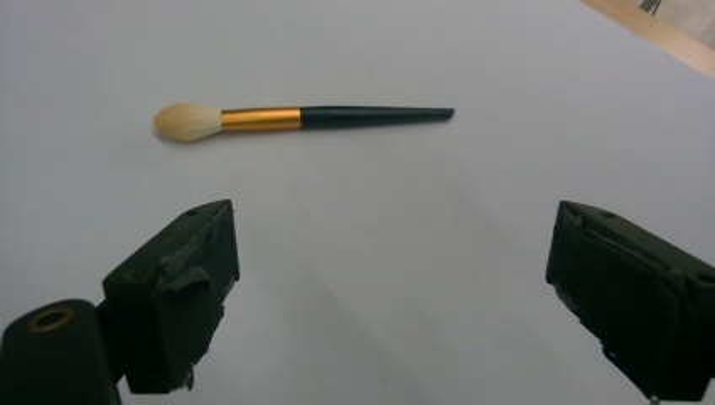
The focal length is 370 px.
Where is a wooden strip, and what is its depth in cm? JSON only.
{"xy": [651, 29], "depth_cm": 38.1}
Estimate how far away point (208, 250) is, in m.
0.079
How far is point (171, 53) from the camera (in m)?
0.247
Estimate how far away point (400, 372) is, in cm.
16.4
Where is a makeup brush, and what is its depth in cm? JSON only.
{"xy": [188, 122], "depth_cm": 20.4}
